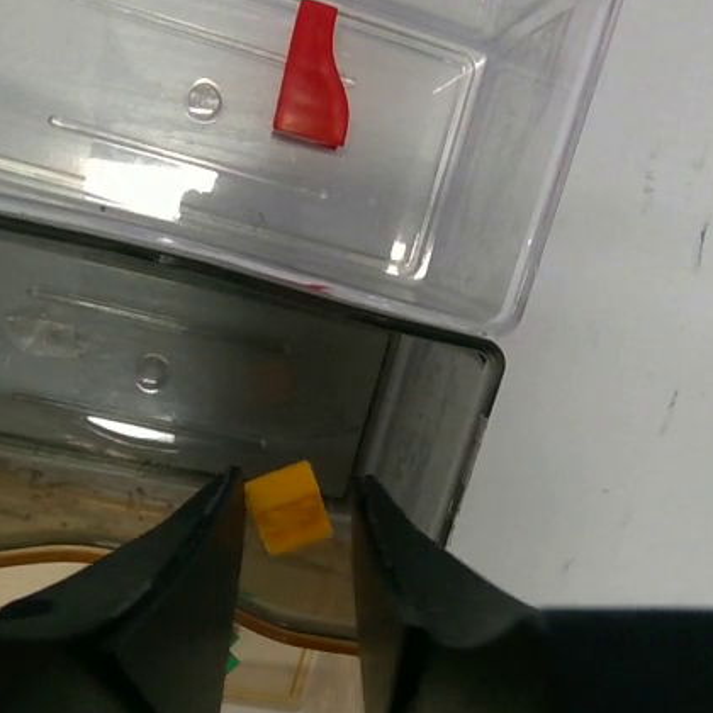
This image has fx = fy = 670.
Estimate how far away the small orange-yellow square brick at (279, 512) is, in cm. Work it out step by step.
Physical size ≈ 1.5 cm
Edges: (256, 521), (321, 497)
Size in pixels = √((321 − 256)² + (521 − 497)²) = 69 px
Depth = focal length × physical size ÷ size in pixels = 670 × 1.5 ÷ 69 = 14.6 cm
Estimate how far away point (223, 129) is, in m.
0.19
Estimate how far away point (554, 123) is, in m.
0.20
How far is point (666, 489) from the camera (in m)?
0.24
